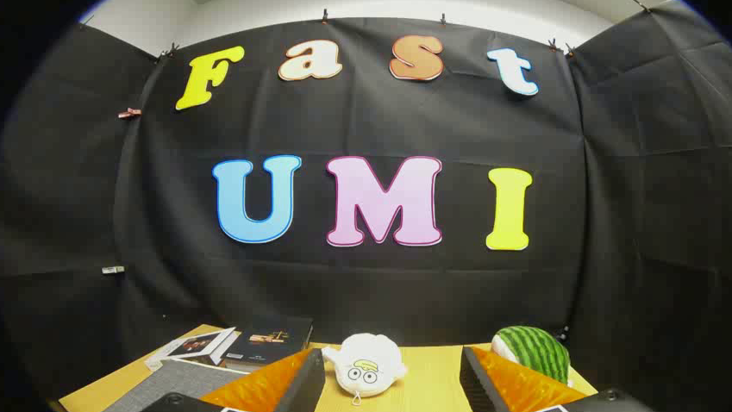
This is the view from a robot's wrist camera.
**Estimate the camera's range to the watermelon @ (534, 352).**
415 millimeters

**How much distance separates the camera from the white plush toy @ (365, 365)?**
502 millimeters

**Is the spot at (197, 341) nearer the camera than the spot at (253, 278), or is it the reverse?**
the spot at (197, 341)

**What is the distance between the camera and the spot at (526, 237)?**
871 millimeters

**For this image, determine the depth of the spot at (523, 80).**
918 millimeters

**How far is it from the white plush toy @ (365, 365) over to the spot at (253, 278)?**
572 millimeters

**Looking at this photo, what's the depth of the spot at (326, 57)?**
952 millimeters

